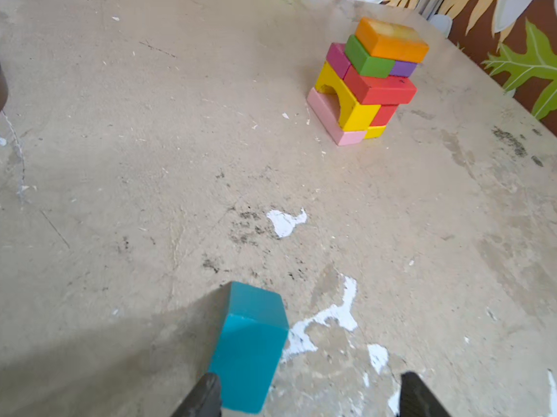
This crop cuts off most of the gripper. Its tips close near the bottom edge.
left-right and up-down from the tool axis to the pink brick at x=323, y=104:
2 cm right, 3 cm up
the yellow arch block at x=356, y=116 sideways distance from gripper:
4 cm right
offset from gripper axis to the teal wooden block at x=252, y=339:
2 cm left, 3 cm down
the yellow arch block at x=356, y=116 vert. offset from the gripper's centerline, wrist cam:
3 cm up
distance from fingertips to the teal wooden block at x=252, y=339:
6 cm
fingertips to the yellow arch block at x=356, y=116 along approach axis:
22 cm
